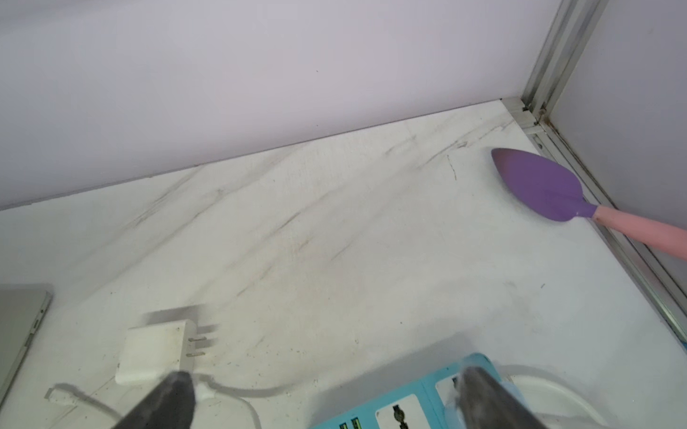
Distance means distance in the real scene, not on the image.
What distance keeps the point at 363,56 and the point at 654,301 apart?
1.247 ft

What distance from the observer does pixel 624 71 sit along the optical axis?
0.36m

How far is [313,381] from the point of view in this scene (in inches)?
11.24

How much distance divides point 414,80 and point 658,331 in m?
0.34

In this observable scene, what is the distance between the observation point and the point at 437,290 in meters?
0.32

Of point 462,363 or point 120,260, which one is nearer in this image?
point 462,363

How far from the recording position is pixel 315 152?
430mm

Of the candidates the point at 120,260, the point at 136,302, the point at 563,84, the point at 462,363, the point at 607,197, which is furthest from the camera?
the point at 563,84

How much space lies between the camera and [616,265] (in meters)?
0.32

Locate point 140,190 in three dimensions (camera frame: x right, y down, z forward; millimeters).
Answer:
(-279, -30, 416)

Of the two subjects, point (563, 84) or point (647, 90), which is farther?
point (563, 84)

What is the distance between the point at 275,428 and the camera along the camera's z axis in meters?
0.27

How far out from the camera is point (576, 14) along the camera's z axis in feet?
1.26

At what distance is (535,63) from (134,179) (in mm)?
583

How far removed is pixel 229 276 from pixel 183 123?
0.20 m

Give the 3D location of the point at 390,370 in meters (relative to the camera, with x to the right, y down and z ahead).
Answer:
(0.040, 0.128, 0.288)

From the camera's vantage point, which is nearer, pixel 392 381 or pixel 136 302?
pixel 392 381

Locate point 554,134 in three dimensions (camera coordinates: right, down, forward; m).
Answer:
(0.287, -0.103, 0.451)

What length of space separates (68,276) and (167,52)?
10.53 inches

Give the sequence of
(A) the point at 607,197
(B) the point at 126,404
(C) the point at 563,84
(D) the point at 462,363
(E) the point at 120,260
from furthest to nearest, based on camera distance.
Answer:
(C) the point at 563,84 > (A) the point at 607,197 > (E) the point at 120,260 > (B) the point at 126,404 > (D) the point at 462,363

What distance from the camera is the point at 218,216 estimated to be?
38.6 cm

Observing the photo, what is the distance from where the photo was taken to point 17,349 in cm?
30.2

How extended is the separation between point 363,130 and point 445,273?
0.701 ft
